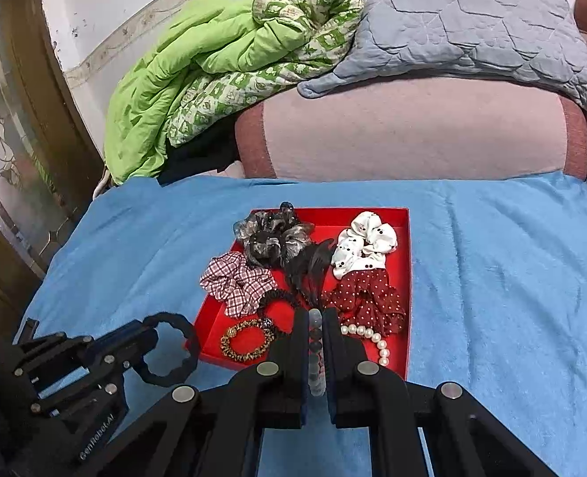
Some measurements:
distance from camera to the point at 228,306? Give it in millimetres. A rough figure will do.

298 mm or so.

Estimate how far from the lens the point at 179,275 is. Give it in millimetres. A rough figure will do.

Its depth is about 398 mm.

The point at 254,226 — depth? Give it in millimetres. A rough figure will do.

I'd estimate 359 mm.

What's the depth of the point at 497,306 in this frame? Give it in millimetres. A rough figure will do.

Depth: 233 mm.

